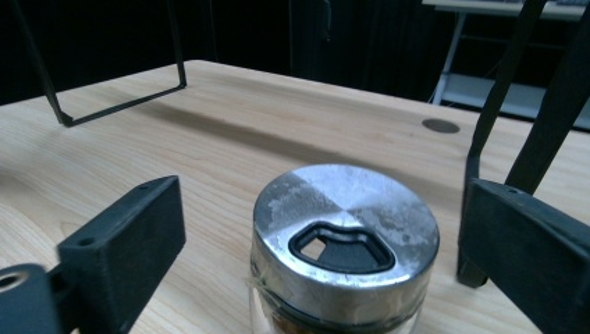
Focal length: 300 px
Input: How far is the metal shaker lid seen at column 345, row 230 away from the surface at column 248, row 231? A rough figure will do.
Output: 16 cm
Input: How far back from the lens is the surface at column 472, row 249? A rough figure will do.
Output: 9 cm
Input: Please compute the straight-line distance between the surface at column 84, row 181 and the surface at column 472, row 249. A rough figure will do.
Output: 31 cm
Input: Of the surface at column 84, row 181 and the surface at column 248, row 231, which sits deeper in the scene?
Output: The surface at column 84, row 181
